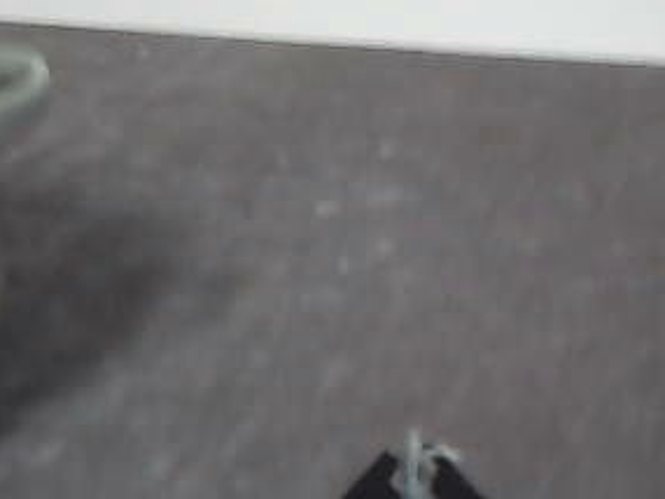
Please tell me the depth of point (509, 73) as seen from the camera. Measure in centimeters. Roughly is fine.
72 centimeters

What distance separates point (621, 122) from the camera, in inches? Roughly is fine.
25 inches

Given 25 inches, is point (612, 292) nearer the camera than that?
yes

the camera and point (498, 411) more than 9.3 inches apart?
yes

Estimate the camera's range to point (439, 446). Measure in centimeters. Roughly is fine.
37 centimeters

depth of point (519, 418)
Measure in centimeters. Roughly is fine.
39 centimeters

